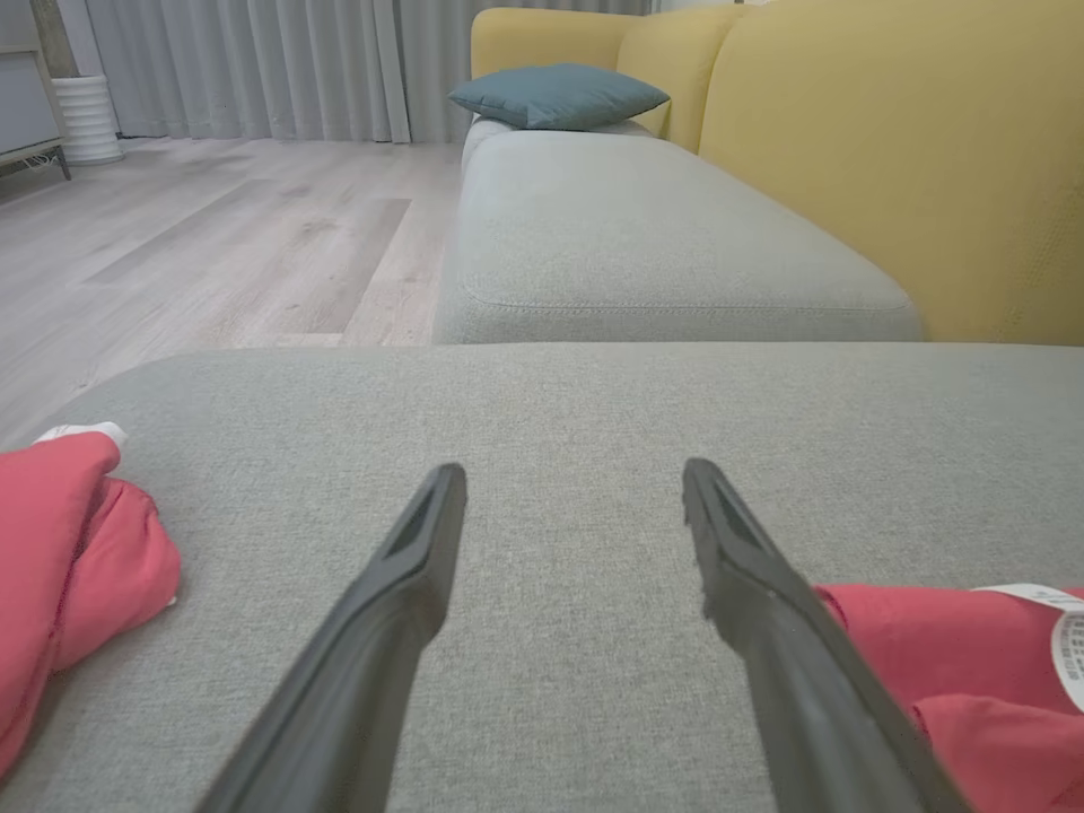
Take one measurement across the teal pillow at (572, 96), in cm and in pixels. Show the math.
Actual span ~ 65.2 cm
Opposite edges: (449, 96), (667, 96)
Span in pixels = 667 - 449 = 218 px
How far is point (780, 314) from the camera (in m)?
0.594
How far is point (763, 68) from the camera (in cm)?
110.3
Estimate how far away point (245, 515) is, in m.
0.243
